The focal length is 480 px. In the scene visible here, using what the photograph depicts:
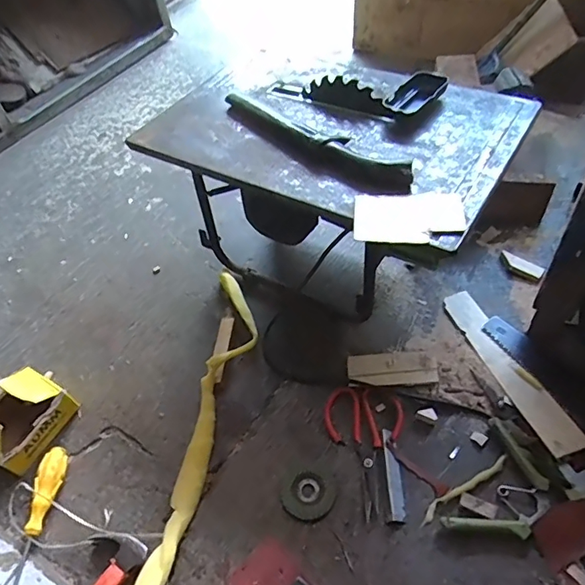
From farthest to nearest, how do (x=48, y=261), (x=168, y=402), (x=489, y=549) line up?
(x=48, y=261) > (x=168, y=402) > (x=489, y=549)

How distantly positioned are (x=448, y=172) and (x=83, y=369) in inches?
23.49

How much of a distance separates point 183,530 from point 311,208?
0.408 metres

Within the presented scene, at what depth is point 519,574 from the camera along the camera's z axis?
0.529 metres

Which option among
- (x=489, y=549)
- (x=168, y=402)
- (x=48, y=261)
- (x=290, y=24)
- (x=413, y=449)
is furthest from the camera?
(x=290, y=24)

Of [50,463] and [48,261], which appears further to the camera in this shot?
[48,261]

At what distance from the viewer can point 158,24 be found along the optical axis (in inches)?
53.26

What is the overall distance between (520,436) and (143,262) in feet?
2.157

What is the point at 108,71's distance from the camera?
129.5cm

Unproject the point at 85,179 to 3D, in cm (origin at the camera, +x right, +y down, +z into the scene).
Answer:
(-44.5, -24.3, 104.0)

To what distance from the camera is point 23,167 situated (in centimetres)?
109.9

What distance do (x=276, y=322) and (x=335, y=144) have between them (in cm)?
28.8

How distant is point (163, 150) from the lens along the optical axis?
2.214 ft

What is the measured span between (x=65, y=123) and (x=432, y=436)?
1113 mm

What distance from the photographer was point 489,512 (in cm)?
56.3

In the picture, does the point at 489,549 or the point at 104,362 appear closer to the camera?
the point at 489,549

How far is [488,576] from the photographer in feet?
1.745

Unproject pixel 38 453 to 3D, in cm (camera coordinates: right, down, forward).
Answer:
(-34.3, 21.7, 65.4)

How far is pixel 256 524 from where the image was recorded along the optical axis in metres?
0.586

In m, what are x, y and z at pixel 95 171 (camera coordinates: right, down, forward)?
(-0.428, -0.263, 1.052)

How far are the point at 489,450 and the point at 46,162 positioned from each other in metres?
1.064

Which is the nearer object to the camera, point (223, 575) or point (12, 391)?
point (223, 575)

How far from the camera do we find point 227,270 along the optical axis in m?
0.821
